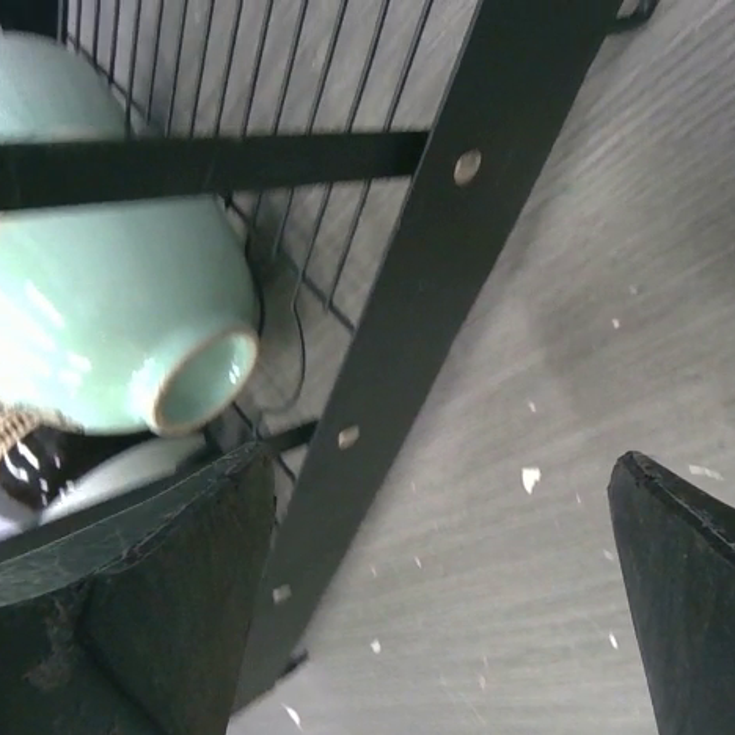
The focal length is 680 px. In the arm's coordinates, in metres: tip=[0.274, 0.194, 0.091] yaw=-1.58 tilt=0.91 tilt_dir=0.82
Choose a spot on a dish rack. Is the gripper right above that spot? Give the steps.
Dish rack: pixel (285, 95)
Spot straight below the gripper: (628, 386)
Gap right in the image ≈ -0.156 m
Gap up in the image ≈ 0.091 m
Image right, in the arm's axes = (cos(yaw), sin(yaw)) = (cos(-1.58), sin(-1.58)) = (-0.009, -1.000)
Image up, in the arm's axes = (-sin(yaw), cos(yaw)) = (1.000, -0.009)
Move = gap right × image right + gap up × image up = -0.156 × (-0.009, -1.000) + 0.091 × (1.000, -0.009) = (0.092, 0.155) m
Goal = tip + move = (0.274, 0.194) + (0.092, 0.155) = (0.366, 0.349) m
Distance to move = √(0.092² + 0.155²) = 0.180 m
Lined up (within 0.02 m)? 0.180 ≥ 0.02, so no
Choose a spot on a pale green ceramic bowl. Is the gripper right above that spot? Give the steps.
Pale green ceramic bowl: pixel (99, 329)
Spot straight below the gripper: (628, 386)
Gap right in the image ≈ -0.143 m
Gap up in the image ≈ 0.011 m
Image right, in the arm's axes = (cos(yaw), sin(yaw)) = (cos(-1.58), sin(-1.58)) = (-0.009, -1.000)
Image up, in the arm's axes = (-sin(yaw), cos(yaw)) = (1.000, -0.009)
Move = gap right × image right + gap up × image up = -0.143 × (-0.009, -1.000) + 0.011 × (1.000, -0.009) = (0.012, 0.143) m
Goal = tip + move = (0.274, 0.194) + (0.012, 0.143) = (0.286, 0.337) m
Distance to move = √(0.012² + 0.143²) = 0.144 m
Lined up (within 0.02 m)? 0.144 ≥ 0.02, so no
